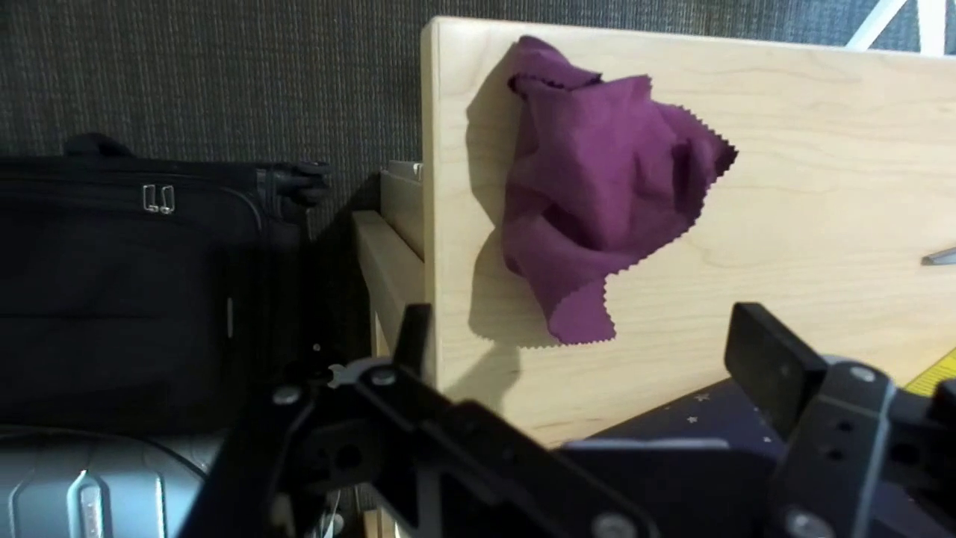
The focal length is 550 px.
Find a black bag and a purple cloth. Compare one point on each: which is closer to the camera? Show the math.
Black bag: at (151, 271), depth ~ 66.9 cm
Purple cloth: at (622, 159), depth ~ 20.2 cm
Depths: 20.2 < 66.9
Closer: purple cloth
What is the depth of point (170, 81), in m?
0.839
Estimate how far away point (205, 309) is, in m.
0.699
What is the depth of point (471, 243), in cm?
23.3
